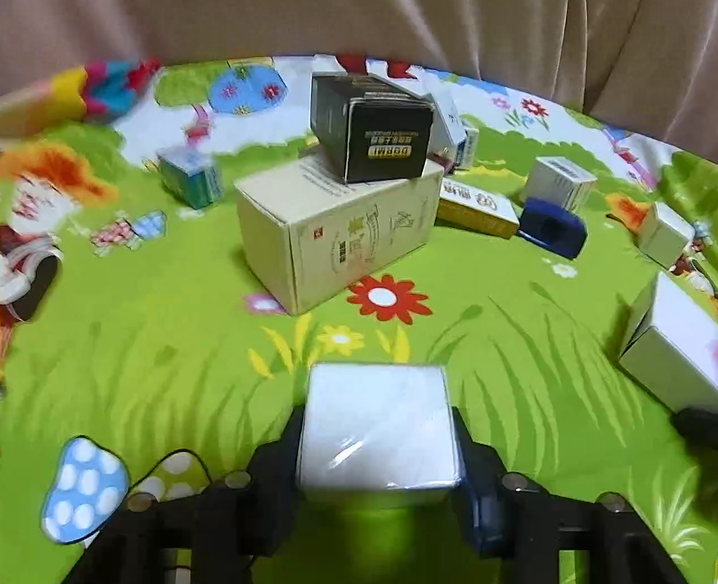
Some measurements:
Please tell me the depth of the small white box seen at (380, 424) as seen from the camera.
0.09 meters.
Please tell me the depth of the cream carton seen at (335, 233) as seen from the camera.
0.14 meters.
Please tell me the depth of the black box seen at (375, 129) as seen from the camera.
0.13 meters.
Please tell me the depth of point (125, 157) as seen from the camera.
0.28 meters.
